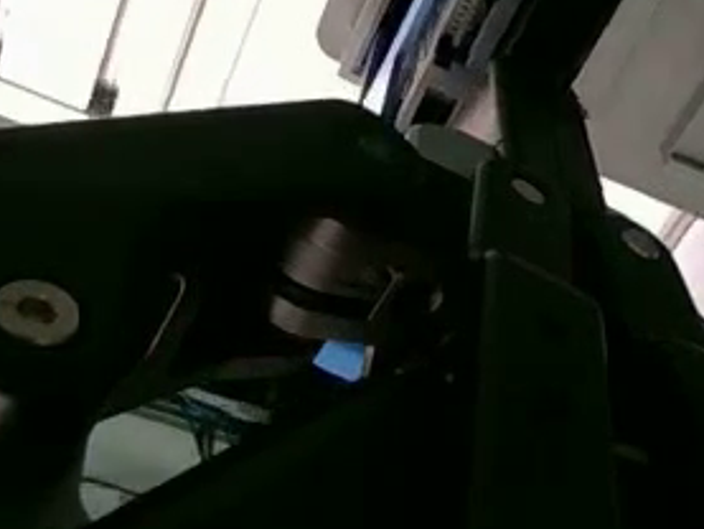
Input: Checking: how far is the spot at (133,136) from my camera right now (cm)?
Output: 10
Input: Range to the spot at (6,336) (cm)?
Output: 8
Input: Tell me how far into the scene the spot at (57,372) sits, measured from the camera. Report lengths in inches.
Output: 3
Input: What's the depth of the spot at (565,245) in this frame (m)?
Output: 0.11
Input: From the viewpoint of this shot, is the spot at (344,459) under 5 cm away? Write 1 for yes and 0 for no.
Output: 0
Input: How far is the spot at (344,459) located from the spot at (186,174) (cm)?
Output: 3
